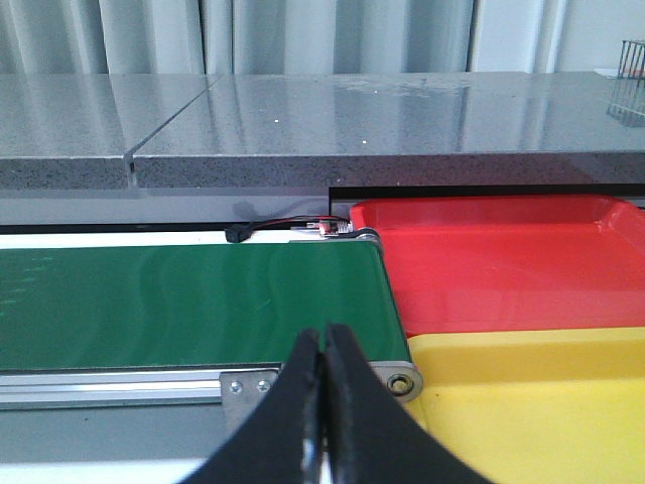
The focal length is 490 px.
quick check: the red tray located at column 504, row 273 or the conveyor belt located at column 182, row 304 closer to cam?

Of the red tray located at column 504, row 273 and the conveyor belt located at column 182, row 304, the one in front from the camera's view is the conveyor belt.

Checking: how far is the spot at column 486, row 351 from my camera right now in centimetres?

The distance from the camera to the spot at column 486, row 351 is 35.5 centimetres.

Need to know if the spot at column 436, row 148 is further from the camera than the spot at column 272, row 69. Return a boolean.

False

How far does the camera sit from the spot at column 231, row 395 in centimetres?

From the viewpoint of this photo, the spot at column 231, row 395 is 28.4 centimetres away.

